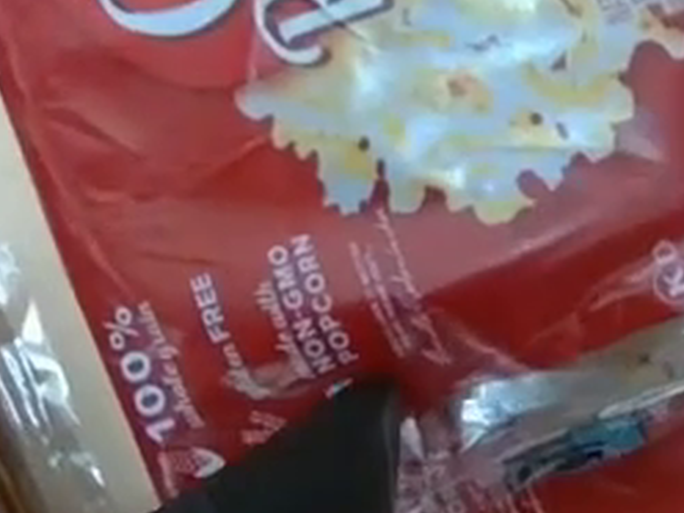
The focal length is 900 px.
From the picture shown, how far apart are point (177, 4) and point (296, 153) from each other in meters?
0.022

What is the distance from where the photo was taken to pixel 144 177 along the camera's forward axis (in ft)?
0.344

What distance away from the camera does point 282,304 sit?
4.00 inches

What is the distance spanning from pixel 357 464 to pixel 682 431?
0.141 ft

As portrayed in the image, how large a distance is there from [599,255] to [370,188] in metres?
0.027

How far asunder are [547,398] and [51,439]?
8.4 centimetres

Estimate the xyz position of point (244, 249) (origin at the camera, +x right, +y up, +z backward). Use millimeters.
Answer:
(-10, 1, -102)

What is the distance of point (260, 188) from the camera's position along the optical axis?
0.334 feet

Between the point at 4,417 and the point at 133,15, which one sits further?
the point at 4,417

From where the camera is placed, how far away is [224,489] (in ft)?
0.248

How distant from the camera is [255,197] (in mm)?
102

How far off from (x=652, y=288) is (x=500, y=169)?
2.2cm

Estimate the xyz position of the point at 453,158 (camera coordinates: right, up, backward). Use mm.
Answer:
(13, 11, -98)

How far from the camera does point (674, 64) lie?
0.094m

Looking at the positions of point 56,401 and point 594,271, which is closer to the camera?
point 594,271

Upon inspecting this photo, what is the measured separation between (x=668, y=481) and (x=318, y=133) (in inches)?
2.32

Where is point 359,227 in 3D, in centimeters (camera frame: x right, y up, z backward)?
(0.2, 0.3, -10.0)

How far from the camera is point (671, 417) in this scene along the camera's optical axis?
10.1cm

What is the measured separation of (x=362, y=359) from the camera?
10.1 centimetres

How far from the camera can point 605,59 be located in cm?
9.5
